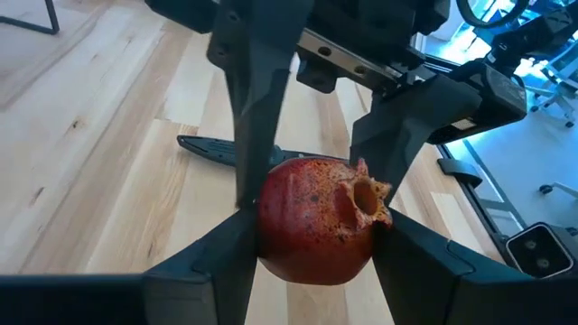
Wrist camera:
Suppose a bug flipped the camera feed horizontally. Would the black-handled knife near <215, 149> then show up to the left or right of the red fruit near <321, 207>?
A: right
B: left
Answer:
A: right
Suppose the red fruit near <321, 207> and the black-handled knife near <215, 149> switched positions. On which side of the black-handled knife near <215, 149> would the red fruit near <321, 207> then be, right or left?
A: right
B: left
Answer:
B: left
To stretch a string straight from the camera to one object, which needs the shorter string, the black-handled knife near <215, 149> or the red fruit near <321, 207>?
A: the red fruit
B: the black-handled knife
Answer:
A: the red fruit
